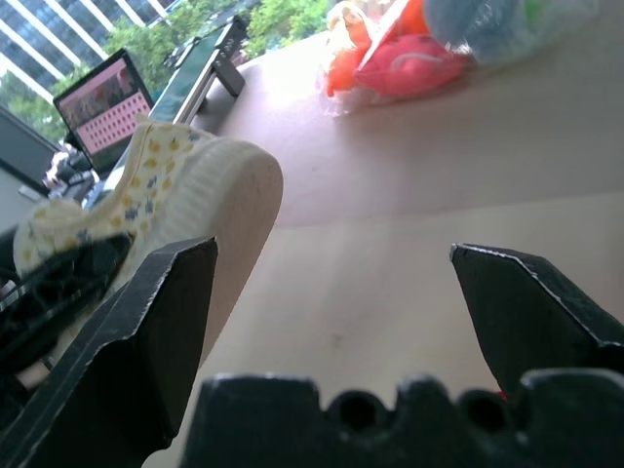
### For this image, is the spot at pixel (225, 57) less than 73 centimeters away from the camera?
yes

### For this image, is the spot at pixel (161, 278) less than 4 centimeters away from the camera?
no

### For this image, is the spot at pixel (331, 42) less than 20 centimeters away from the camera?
no

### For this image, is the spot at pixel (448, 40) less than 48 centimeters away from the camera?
yes

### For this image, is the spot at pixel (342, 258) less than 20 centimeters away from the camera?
no

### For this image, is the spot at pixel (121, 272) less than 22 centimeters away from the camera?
yes

